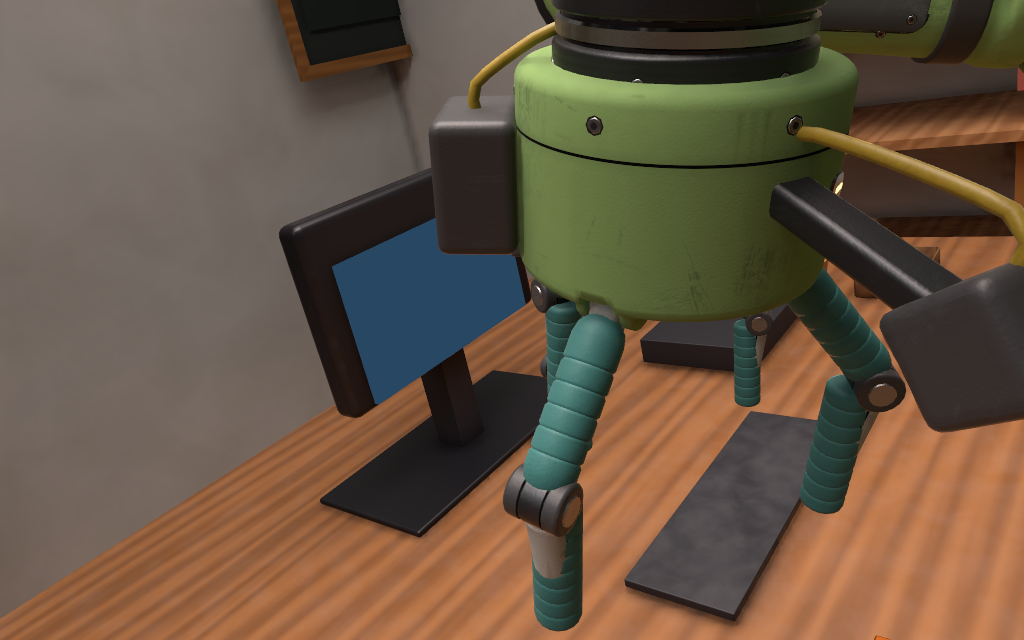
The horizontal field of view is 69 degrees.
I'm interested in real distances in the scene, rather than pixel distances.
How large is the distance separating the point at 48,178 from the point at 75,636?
1700 millimetres

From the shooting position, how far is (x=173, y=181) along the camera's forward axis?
258.3 cm

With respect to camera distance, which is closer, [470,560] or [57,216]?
[470,560]

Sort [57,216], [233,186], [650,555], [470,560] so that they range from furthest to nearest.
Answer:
[233,186] > [57,216] > [470,560] > [650,555]

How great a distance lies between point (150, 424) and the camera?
2572mm

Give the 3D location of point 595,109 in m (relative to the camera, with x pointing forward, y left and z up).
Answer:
(0.159, -0.018, 0.045)

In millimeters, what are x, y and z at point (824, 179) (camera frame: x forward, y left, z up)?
(170, -71, 32)

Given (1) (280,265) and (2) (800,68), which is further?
(1) (280,265)

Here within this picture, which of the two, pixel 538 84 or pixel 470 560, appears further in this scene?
pixel 470 560

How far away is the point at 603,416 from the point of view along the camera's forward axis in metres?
1.321

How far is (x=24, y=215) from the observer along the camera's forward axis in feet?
7.343

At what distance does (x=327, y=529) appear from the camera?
3.869 feet

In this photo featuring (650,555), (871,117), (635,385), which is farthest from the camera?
(871,117)

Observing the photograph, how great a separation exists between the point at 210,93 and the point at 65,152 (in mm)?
551

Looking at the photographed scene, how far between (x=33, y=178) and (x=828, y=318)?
101.83 inches

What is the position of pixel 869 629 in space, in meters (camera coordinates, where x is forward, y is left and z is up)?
(0.788, -0.377, -0.326)

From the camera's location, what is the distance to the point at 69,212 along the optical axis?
233.4 centimetres

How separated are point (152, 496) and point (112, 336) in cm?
57.8

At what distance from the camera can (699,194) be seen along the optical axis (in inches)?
6.29

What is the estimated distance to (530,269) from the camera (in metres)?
0.197

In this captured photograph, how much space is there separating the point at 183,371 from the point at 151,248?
44.5 centimetres

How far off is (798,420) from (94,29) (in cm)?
238.9

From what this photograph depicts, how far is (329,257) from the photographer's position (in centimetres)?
103.6
